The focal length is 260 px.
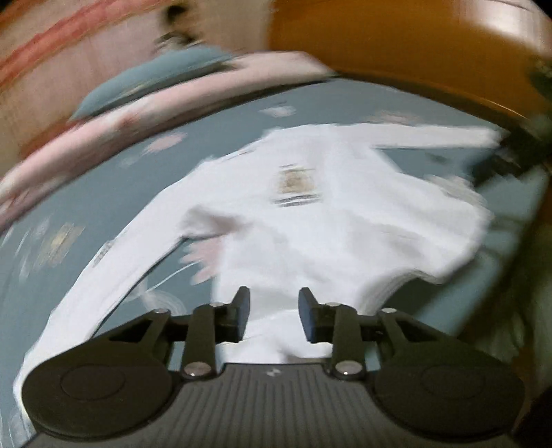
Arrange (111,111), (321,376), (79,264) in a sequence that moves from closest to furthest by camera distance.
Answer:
1. (321,376)
2. (79,264)
3. (111,111)

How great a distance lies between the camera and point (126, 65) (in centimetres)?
168.3

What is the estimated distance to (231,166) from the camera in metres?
0.525

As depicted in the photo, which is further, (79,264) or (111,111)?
(111,111)

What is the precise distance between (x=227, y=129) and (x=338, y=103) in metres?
0.371

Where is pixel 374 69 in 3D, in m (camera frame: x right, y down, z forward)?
(0.439, -0.702, 0.881)

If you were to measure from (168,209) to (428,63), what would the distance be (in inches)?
37.92

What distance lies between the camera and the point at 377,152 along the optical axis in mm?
459

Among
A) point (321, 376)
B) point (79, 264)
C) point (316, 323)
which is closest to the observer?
point (321, 376)

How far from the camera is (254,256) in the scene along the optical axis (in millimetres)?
326

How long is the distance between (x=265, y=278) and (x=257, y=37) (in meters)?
2.373

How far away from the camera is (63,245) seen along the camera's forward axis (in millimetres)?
452

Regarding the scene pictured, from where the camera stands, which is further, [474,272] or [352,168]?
[352,168]

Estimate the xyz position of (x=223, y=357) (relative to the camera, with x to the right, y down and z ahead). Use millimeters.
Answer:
(-48, 123, 227)

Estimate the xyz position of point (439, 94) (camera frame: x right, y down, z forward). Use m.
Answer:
(0.596, -0.491, 0.674)

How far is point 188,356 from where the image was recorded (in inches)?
2.52

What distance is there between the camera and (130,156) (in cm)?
76.3

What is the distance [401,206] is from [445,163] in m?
0.188

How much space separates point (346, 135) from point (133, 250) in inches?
19.33

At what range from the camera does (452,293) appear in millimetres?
230

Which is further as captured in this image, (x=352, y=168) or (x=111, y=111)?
(x=111, y=111)

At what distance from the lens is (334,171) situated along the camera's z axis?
434 mm

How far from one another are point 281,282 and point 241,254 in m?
0.073
